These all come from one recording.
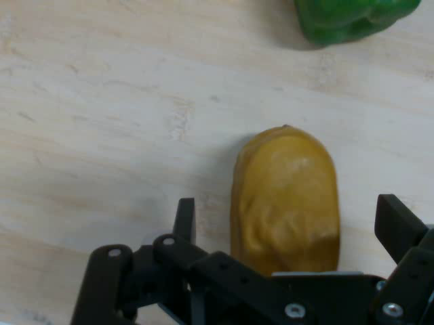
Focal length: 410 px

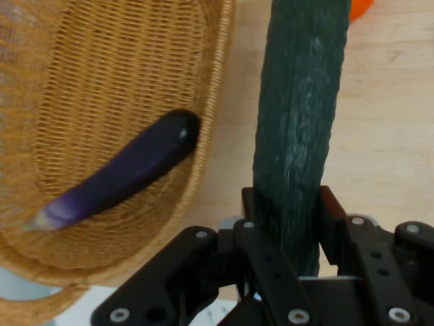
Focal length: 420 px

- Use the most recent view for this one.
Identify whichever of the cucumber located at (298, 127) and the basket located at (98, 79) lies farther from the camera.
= basket
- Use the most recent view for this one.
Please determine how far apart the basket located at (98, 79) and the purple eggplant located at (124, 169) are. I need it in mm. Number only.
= 116
